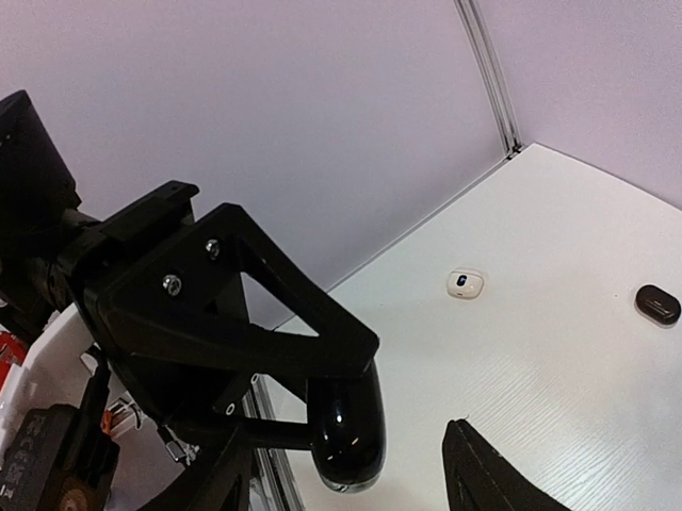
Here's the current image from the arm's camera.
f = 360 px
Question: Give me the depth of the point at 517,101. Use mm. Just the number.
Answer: 626

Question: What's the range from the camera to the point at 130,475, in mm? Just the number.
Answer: 561

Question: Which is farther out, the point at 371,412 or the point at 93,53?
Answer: point at 93,53

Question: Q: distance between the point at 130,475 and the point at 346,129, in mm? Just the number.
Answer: 799

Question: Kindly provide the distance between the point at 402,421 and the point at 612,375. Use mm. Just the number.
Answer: 267

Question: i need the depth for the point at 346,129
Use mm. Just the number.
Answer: 596

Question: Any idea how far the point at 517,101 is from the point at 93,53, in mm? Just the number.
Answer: 753

